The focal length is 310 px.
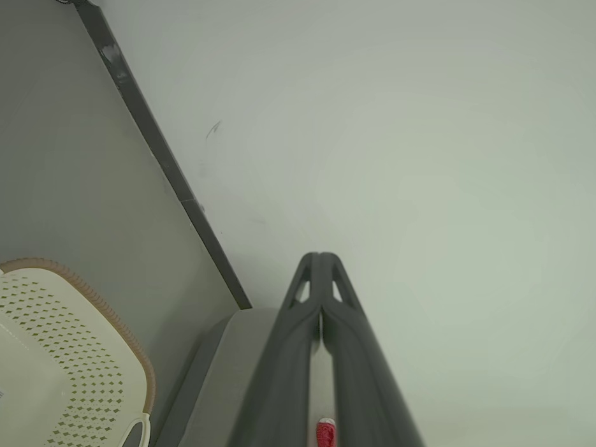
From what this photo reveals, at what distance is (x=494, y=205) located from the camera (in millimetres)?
719

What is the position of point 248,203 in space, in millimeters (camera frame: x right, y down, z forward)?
(-128, -52, 847)

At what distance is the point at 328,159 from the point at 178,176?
396 millimetres

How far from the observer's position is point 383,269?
86.2 cm

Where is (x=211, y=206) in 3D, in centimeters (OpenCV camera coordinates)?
(-23.1, -4.5, 87.2)

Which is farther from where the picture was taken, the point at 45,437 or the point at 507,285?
the point at 507,285

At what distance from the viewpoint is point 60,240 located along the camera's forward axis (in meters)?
0.57

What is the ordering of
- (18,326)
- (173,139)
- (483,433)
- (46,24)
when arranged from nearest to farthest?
(18,326) < (46,24) < (173,139) < (483,433)

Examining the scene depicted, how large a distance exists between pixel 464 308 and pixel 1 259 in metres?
1.03

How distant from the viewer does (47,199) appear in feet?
1.84

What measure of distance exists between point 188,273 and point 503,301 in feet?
2.98

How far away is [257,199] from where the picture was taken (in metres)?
0.84

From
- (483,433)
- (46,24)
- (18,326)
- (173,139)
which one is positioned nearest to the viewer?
(18,326)

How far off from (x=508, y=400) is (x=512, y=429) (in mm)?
158

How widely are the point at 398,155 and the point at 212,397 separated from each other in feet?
2.30

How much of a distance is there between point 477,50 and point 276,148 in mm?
469

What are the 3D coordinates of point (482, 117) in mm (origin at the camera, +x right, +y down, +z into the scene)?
(398, -232, 645)

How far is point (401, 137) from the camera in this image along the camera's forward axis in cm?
69.5

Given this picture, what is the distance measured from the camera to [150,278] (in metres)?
0.76

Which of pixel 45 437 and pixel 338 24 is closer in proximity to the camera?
pixel 45 437

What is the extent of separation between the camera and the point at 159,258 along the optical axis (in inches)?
31.53

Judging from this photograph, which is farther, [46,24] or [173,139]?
[173,139]

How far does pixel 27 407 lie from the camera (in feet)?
1.48
